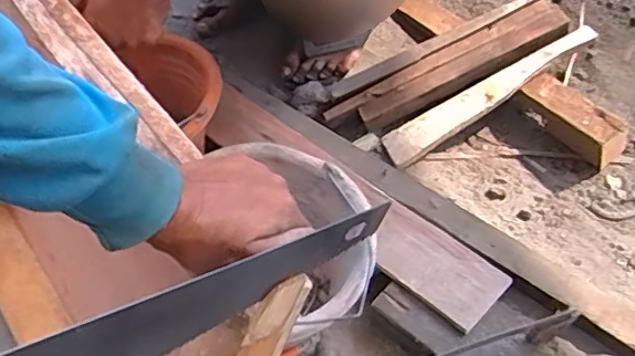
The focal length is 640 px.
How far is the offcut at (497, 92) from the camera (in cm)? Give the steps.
Endpoints: (387, 154), (598, 35)
Actual size ~ 36.6 cm
Size in the image = sqrt((598 - 387)**2 + (154 - 35)**2) = 242 px
Distance from the camera = focal length * actual size / size in the image = 640 * 36.6 / 242 = 96.8 cm
